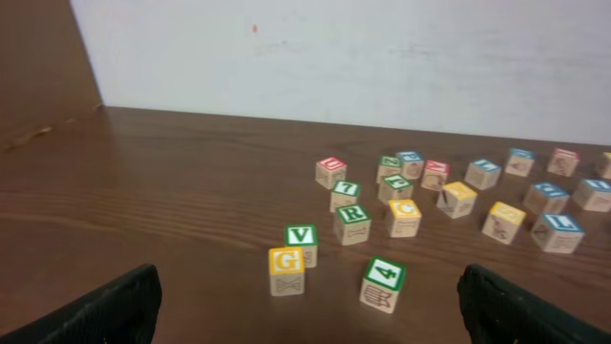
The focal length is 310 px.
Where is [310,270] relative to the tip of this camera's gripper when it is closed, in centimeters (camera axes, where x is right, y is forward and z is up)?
(0.4, 20.8, -6.3)

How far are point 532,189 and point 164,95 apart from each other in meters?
0.649

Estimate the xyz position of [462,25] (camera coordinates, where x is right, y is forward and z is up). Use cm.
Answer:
(25.0, 49.8, 23.8)

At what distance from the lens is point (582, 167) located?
49.1 centimetres

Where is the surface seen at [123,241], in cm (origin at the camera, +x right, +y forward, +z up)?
(-19.7, 32.9, -7.4)

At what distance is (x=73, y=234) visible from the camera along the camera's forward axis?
33.5 centimetres

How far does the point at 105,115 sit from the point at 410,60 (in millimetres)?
603

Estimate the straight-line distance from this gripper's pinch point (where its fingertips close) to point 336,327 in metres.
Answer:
0.186

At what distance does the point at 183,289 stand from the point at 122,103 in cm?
53.1

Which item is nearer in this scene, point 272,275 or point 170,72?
point 272,275

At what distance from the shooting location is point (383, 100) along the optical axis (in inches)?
22.65

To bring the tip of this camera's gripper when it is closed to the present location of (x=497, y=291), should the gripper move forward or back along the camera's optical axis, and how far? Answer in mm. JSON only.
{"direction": "back", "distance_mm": 19}

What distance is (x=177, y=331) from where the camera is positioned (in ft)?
0.810

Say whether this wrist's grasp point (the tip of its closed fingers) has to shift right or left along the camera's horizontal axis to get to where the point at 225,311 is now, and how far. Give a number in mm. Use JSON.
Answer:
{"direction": "left", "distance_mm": 69}

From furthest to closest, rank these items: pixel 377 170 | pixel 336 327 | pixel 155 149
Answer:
pixel 155 149 > pixel 377 170 > pixel 336 327

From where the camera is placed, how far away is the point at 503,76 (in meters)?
0.528

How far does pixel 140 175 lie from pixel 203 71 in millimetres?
253

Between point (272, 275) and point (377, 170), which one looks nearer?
point (272, 275)

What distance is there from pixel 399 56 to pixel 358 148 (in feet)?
0.575

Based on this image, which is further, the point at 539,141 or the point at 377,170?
the point at 539,141

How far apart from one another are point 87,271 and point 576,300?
0.458 meters

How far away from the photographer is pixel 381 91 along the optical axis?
56.7cm

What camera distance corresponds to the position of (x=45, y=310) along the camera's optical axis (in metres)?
0.259

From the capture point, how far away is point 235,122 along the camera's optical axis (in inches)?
23.73

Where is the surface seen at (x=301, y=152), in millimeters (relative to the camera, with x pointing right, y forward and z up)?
(-11, 506, 32)

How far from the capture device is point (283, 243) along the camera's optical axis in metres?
0.334

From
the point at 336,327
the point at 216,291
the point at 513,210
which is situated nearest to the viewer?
the point at 336,327
